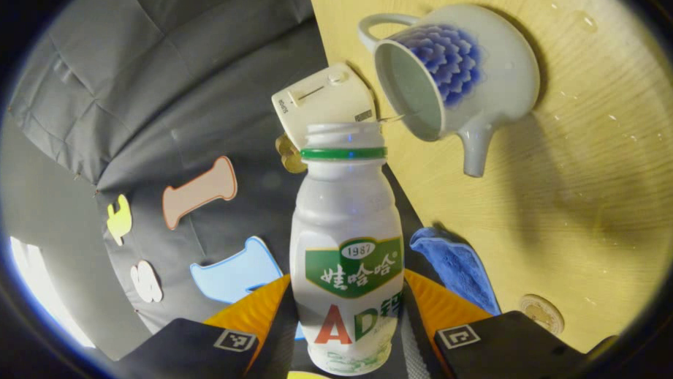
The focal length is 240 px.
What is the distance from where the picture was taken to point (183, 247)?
1.988 feet

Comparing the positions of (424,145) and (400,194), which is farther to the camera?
(400,194)

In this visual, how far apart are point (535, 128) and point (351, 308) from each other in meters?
0.164

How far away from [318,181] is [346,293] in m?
0.056

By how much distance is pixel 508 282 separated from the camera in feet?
0.796

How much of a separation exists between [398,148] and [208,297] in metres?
0.732

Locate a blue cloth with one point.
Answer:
(458, 263)

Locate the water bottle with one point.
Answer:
[347, 249]

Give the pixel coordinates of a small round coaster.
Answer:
(542,312)

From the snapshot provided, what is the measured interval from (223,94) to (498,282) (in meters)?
0.835

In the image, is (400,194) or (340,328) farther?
(400,194)

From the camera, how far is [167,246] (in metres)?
0.613

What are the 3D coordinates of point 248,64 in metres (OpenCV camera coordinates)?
(-0.261, -0.403, 0.550)

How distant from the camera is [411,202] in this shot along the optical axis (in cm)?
56.5

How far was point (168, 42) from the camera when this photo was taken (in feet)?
1.305

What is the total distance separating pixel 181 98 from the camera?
22.19 inches

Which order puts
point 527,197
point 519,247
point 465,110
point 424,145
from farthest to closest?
point 424,145 > point 519,247 > point 527,197 > point 465,110

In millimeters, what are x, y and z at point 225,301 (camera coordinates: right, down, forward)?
(-335, 392, 574)

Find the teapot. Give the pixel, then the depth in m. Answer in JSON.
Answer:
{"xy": [458, 77], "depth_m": 0.075}

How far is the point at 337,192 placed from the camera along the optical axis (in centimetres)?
9.0

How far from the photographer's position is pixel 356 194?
91 millimetres
